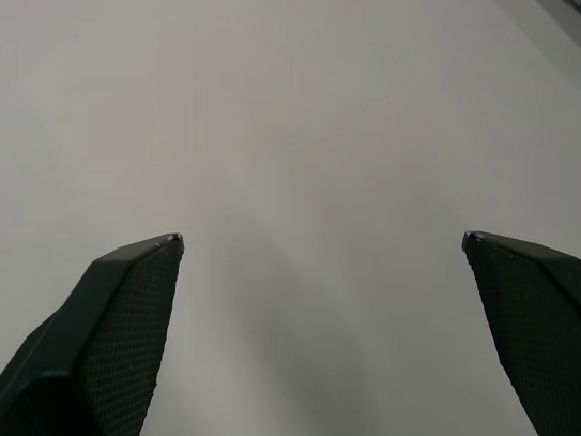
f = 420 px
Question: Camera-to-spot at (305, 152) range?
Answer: about 184 millimetres

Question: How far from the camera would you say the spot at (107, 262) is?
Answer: about 73 millimetres

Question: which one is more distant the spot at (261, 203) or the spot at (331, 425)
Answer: the spot at (261, 203)

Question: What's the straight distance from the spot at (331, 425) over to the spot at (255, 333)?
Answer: about 40 millimetres

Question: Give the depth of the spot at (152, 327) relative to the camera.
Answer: about 81 millimetres

